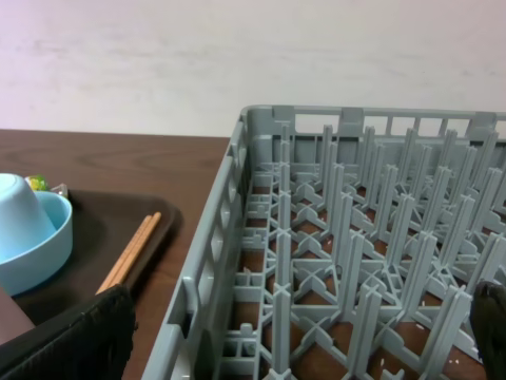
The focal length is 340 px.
Prompt: If the two vertical halves of the frame changed places, would the part of the bowl at pixel (20, 272) be found to the right of the centre line?
Response: yes

Prompt: Suppose the bowl at pixel (20, 272) and a cup placed at the exact middle of the image trade positions. Which way does the cup travel, right or left?
Response: left

